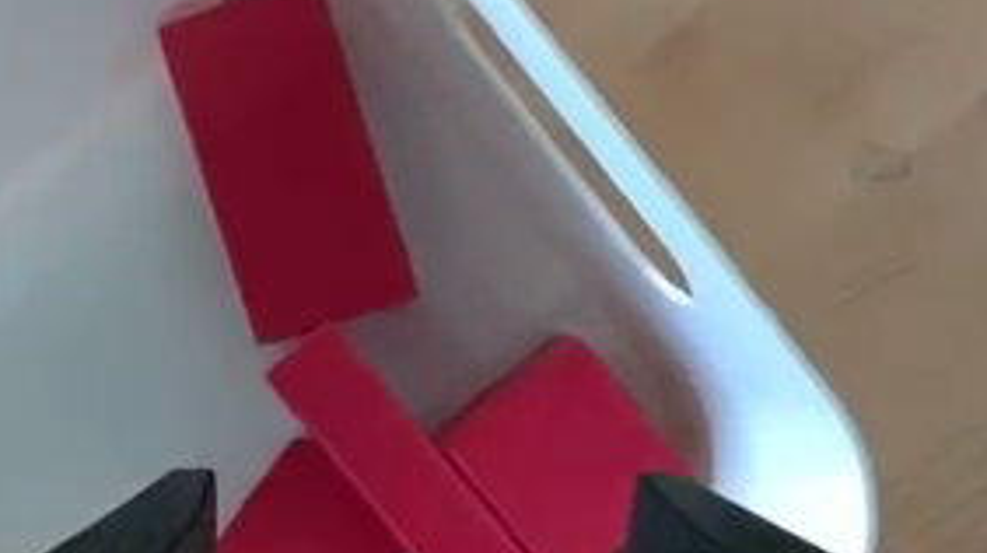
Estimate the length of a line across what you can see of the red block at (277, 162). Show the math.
Actual size ≈ 2.9 cm
Edges: (208, 185), (365, 135)
Size in pixels = √((365 − 208)² + (185 − 135)²) = 165 px
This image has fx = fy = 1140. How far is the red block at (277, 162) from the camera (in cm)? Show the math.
Depth = focal length × actual size / size in pixels = 1140 × 2.9 / 165 = 20.0 cm
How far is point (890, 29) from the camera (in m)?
0.21
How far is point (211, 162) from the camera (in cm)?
20.4
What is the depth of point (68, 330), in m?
0.23
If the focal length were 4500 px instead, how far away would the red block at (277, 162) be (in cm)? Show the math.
Depth = focal length × actual size / size in pixels = 4500 × 2.9 / 165 = 79.1 cm
